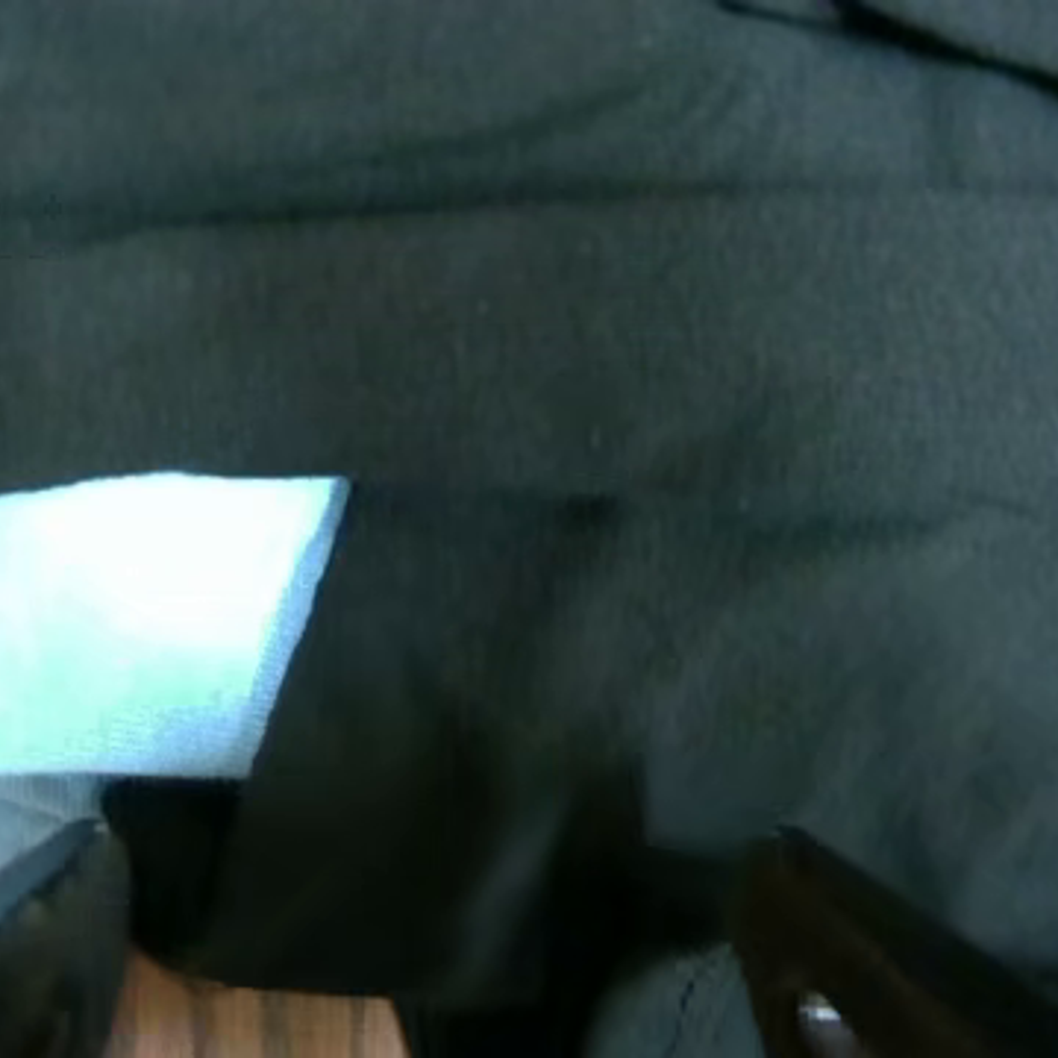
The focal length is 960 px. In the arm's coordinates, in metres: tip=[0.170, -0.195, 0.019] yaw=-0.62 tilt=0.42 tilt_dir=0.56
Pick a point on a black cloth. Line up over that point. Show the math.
Black cloth: at (809, 324)
Spot straight below the gripper: (411, 826)
Offset right in the image ≈ 0.042 m
Offset up in the image ≈ 0.057 m
Image right, in the arm's axes = (cos(yaw), sin(yaw)) = (cos(-0.62), sin(-0.62)) = (0.814, -0.581)
Image up, in the arm's axes = (-sin(yaw), cos(yaw)) = (0.581, 0.814)
Move = offset right * image right + offset up * image up = 0.042 * (0.814, -0.581) + 0.057 * (0.581, 0.814) = (0.067, 0.022) m
Target = tip + move = (0.170, -0.195) + (0.067, 0.022) = (0.237, -0.173) m
Distance to move = sqrt(0.067^2 + 0.022^2) = 0.071 m
Already lined up (within 0.02 m)? 0.071 >= 0.02, so no
